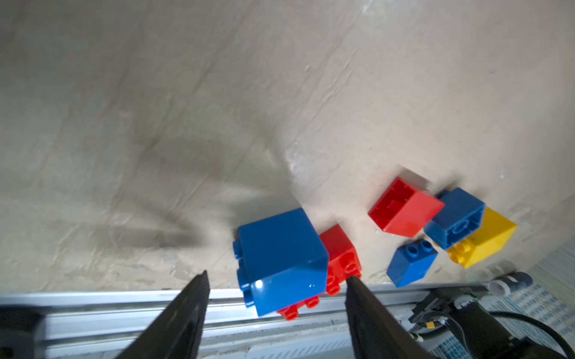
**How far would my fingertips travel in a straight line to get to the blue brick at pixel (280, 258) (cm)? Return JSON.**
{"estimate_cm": 1.4}

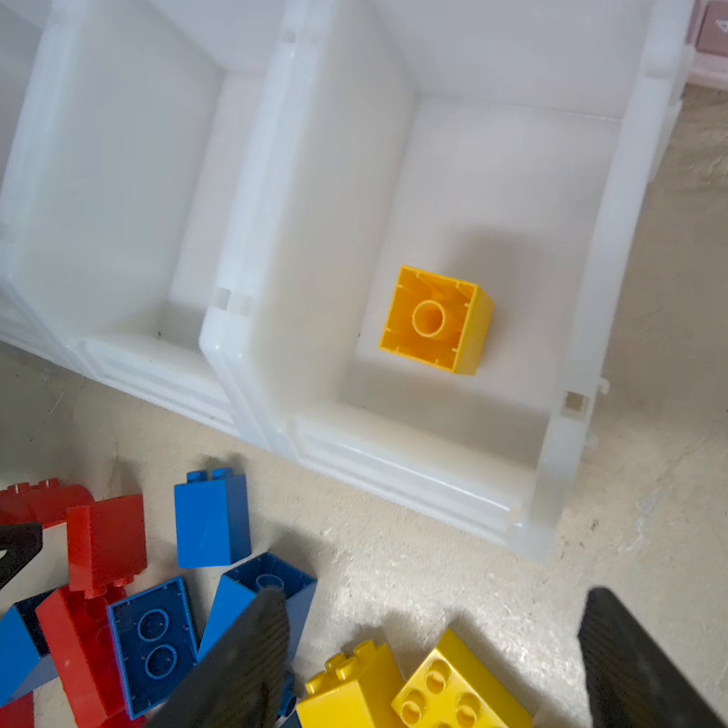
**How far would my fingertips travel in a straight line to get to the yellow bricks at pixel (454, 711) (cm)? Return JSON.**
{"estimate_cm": 12.6}

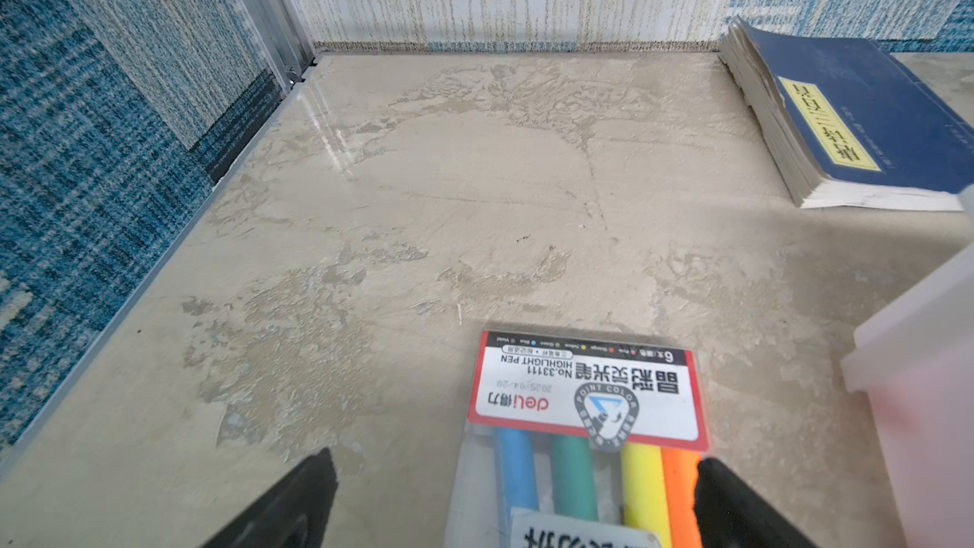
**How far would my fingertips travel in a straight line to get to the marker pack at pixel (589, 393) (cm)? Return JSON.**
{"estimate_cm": 6.5}

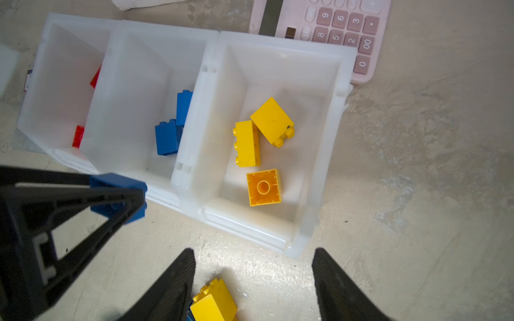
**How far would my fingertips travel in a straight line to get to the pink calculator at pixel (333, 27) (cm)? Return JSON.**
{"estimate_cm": 23.6}

